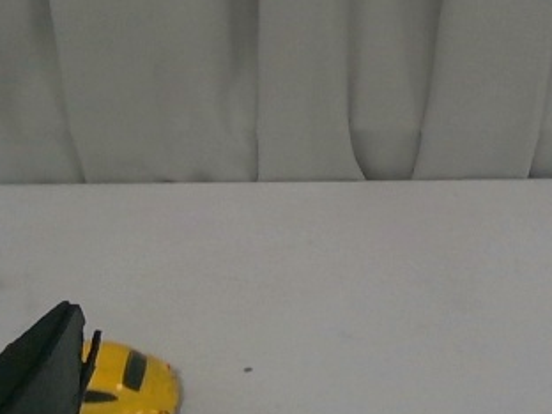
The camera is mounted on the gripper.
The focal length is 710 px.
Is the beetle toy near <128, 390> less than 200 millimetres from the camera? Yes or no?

No

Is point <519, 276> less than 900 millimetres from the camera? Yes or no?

Yes

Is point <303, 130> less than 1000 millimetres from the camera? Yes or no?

Yes

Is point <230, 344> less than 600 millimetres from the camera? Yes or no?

Yes

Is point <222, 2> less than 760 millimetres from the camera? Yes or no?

Yes

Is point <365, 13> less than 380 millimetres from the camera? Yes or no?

No

